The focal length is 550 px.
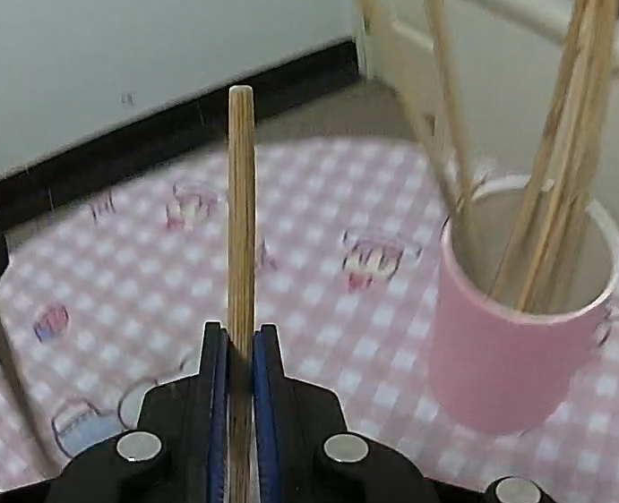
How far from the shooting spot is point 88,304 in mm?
366

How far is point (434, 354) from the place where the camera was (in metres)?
0.282

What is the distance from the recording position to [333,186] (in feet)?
1.370

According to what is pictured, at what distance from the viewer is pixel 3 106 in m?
1.396

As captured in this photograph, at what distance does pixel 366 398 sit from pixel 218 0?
59.20 inches

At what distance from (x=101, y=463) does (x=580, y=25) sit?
0.237 m

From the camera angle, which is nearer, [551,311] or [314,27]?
[551,311]

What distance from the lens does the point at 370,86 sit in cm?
178.8

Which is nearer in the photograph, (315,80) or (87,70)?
(87,70)

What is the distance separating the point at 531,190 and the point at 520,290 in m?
0.049

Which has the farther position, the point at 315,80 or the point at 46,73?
the point at 315,80

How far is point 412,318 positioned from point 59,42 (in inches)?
56.32

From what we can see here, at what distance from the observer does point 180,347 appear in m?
0.335

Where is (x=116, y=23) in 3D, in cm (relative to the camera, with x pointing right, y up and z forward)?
(-54.0, 65.0, 142.1)

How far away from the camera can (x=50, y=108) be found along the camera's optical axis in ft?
4.862

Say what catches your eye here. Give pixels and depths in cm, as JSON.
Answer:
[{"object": "pink cup", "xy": [516, 346], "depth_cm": 20.8}]

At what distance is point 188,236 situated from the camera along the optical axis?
40.1 centimetres

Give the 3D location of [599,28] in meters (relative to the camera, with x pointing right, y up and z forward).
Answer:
(0.127, 0.090, 0.199)
